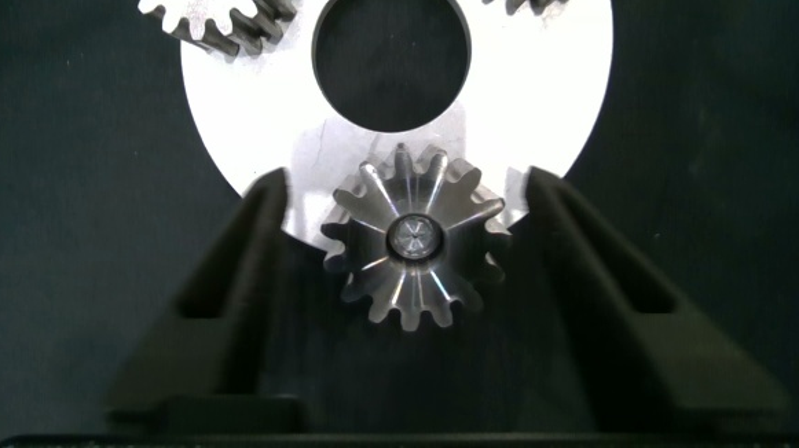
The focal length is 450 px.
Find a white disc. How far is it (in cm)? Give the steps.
Position in the image: (516, 124)
Edge pixels: (189, 101), (601, 101)
Span in pixels = 601 - 189 = 412 px
Physical span: about 13.0 cm
Distance = focal length * physical span / span in pixels = 450 * 13.0 / 412 = 14.2 cm
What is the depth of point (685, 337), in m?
0.073
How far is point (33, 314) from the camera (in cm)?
16.7
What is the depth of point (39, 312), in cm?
16.7
